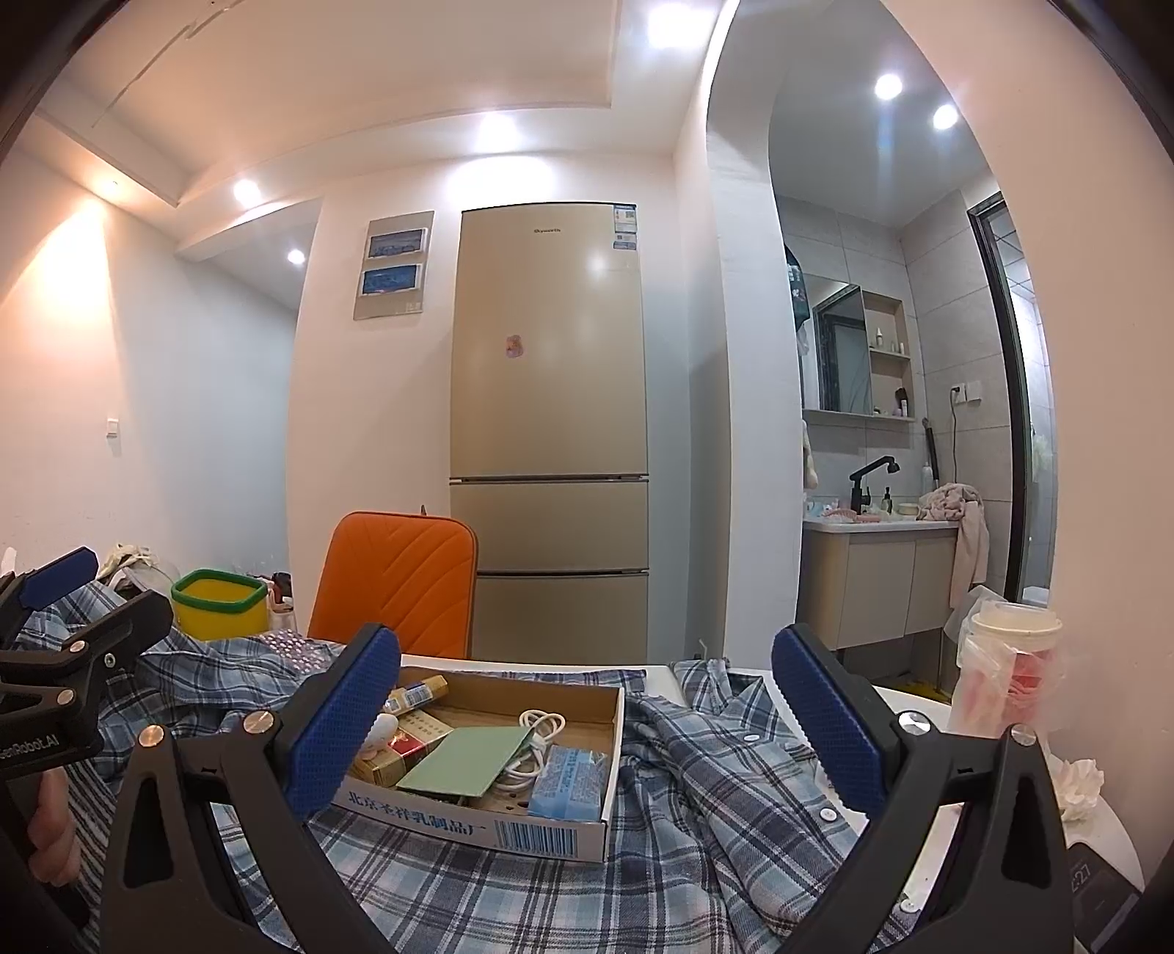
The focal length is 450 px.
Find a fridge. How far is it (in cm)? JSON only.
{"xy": [548, 481], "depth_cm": 115.7}
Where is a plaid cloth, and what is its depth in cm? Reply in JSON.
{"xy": [723, 849], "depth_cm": 19.7}
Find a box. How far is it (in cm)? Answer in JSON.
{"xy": [499, 823], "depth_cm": 21.0}
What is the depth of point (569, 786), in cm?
23.1
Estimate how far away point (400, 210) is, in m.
1.61
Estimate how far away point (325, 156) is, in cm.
140.3
